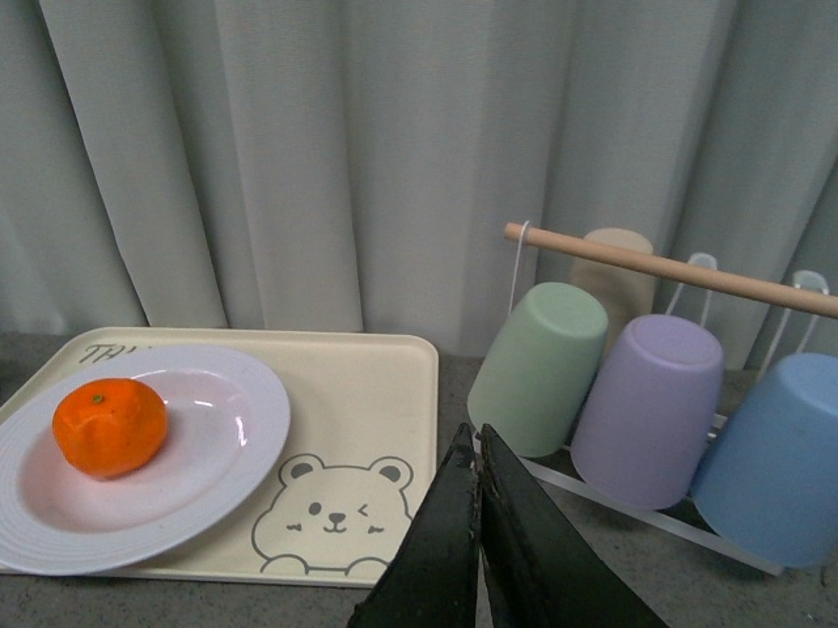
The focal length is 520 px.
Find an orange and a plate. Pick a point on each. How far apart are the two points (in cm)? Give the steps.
Orange: at (109, 424), depth ≈ 36.9 cm
Plate: at (68, 523), depth ≈ 34.8 cm
Difference across the image ≈ 6.5 cm
Depth difference = 36.9 − 34.8 = 2.1 cm
Straight-line distance = √(difference across the image² + depth difference²) = √(6.5² + 2.1²) = 6.8 cm
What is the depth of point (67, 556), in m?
0.311
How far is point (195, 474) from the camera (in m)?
0.398
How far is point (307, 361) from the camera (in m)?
0.525
